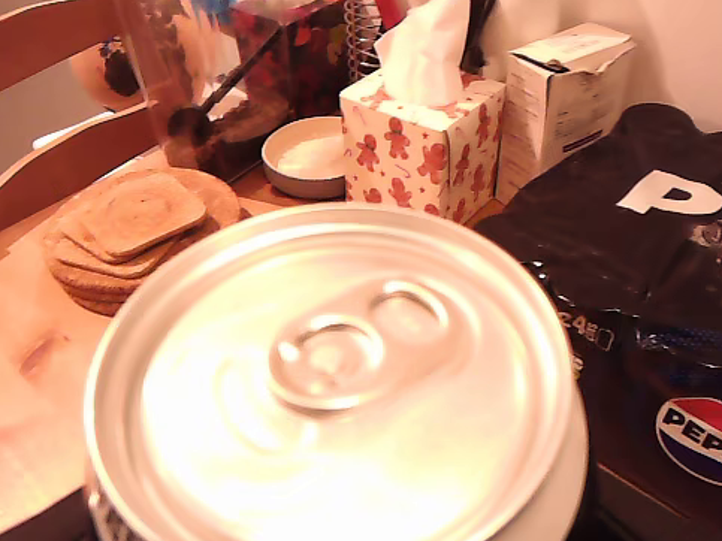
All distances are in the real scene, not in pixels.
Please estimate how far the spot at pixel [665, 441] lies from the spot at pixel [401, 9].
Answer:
16.9 inches
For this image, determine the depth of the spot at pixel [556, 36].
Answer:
23.7 inches
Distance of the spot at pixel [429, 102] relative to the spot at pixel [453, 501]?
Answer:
21.6 inches
